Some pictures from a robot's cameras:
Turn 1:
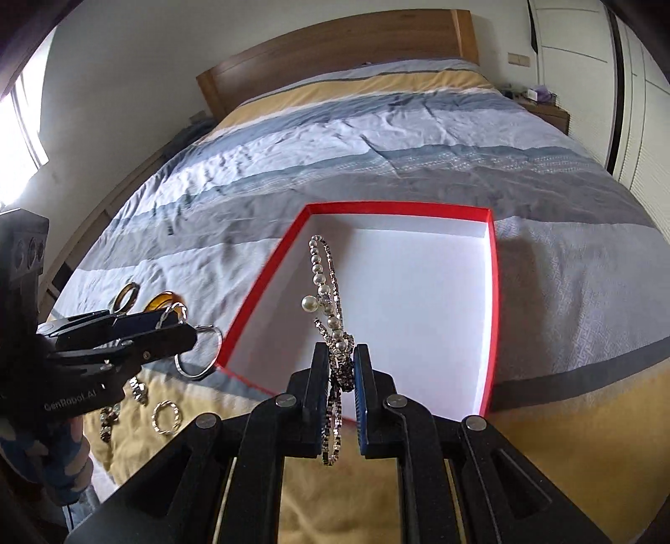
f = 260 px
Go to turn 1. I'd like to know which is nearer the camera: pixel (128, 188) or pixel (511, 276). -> pixel (511, 276)
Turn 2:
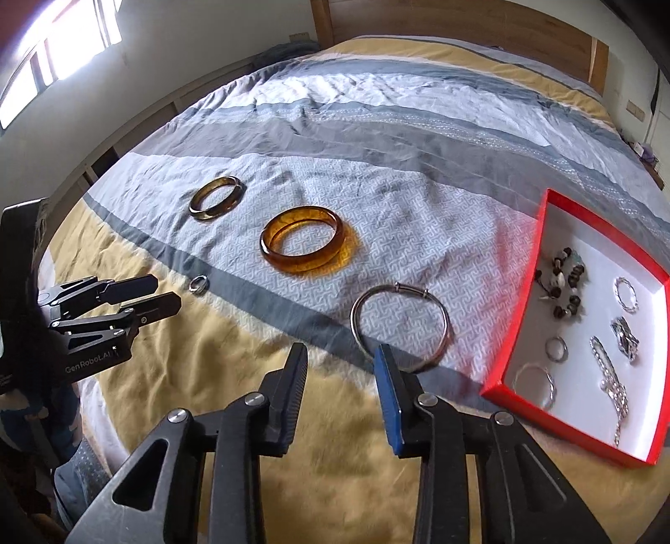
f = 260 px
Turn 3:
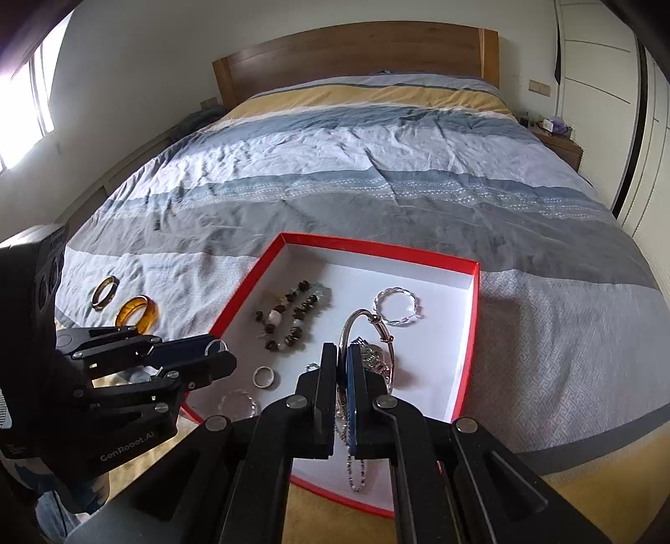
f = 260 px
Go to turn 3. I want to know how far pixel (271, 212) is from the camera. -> approximately 15.1 inches
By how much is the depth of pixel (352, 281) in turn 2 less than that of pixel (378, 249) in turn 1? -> 2.8 inches
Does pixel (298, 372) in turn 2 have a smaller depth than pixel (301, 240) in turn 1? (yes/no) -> yes
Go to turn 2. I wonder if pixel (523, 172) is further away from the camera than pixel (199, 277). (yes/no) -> yes
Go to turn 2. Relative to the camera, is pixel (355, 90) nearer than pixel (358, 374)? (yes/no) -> no
